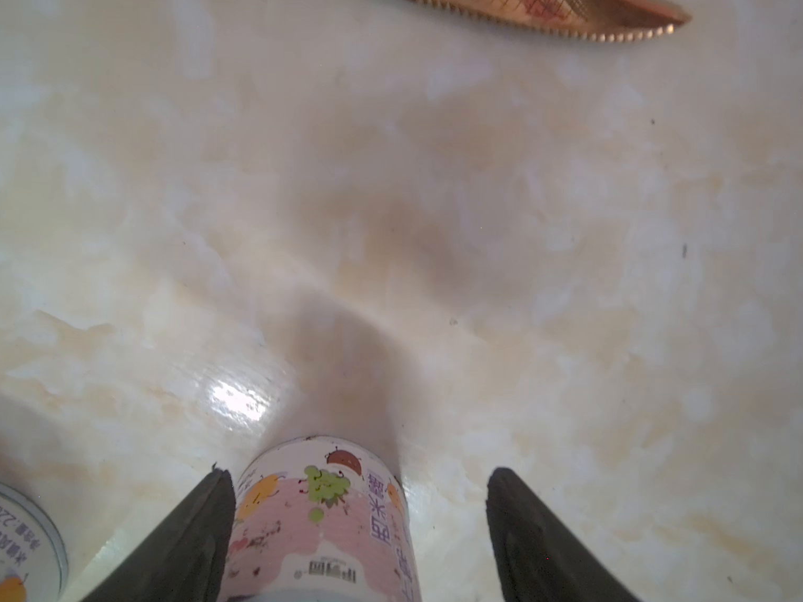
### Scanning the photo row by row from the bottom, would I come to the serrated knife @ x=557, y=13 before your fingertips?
no

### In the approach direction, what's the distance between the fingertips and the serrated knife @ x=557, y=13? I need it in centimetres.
~7.8 centimetres

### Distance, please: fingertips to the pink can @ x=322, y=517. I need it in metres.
~0.017 metres

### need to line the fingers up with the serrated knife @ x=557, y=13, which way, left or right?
right

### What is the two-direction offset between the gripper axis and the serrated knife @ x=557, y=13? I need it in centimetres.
6.7 centimetres right, 11.2 centimetres up

